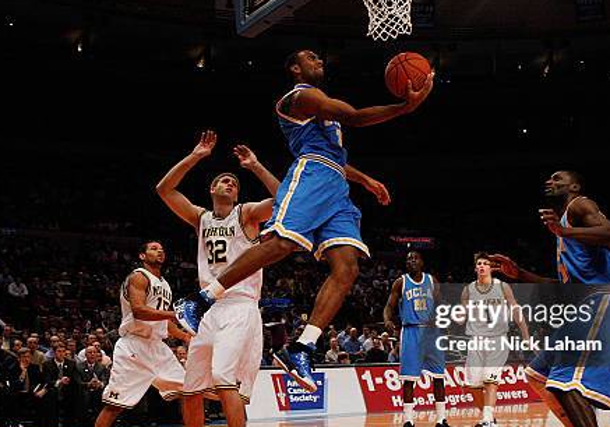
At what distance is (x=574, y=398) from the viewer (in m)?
4.85

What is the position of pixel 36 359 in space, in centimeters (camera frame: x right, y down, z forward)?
(-425, 232, 1286)

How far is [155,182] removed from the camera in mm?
27361

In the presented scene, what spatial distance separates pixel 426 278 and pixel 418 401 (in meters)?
5.96

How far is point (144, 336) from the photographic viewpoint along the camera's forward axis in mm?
6998

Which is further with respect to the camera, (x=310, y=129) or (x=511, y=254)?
(x=511, y=254)

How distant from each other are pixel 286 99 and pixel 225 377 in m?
1.93

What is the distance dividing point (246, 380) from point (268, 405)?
27.1ft

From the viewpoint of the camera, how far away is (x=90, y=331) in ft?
57.0

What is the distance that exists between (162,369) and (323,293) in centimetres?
271

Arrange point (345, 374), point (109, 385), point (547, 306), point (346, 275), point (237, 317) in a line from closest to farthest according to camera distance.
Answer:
point (346, 275), point (237, 317), point (109, 385), point (345, 374), point (547, 306)

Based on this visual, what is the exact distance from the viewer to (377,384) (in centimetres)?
1523

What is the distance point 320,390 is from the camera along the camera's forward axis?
571 inches

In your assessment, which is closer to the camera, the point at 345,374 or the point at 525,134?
the point at 345,374

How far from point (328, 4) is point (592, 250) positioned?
19.4m

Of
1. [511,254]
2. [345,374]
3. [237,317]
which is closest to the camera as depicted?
[237,317]

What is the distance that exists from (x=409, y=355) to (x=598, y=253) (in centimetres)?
490

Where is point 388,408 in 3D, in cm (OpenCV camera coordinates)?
(159, 369, 1505)

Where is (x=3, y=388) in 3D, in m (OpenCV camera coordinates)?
(-4.52, 2.63, 12.18)

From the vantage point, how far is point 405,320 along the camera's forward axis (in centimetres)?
985

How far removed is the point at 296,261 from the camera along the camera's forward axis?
25.8m

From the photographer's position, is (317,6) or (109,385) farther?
(317,6)

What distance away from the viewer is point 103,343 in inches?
556
